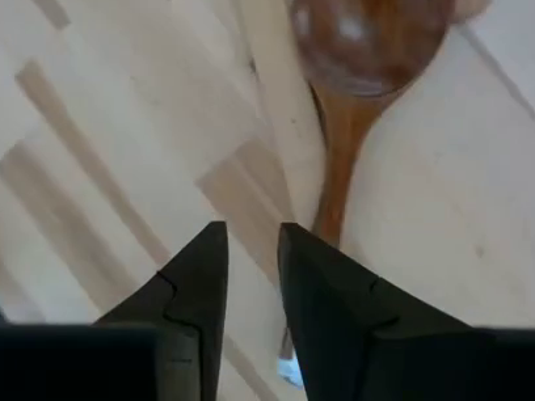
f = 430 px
**Question:** Looking at the gripper, is the dark wooden spoon located at (370,21) off to its left or its right? Reply in plain English.
**Answer:** For the dark wooden spoon located at (370,21), it's right.

**Question:** How far does the hand need to go straight ahead to be even with the pale wooden utensil located at (287,87)? Reply in plain English.
**Answer:** About 0.095 metres, forward only.

**Question:** For the pale wooden utensil located at (287,87), what's the left/right correction for the gripper? Reply in plain English.
**Answer:** Approximately 0.022 metres right.

**Question:** How far ahead of your fingertips is the dark wooden spoon located at (370,21), counting only the way the gripper faces? Reply in plain English.
**Answer:** 0.065 metres in the pointing direction.

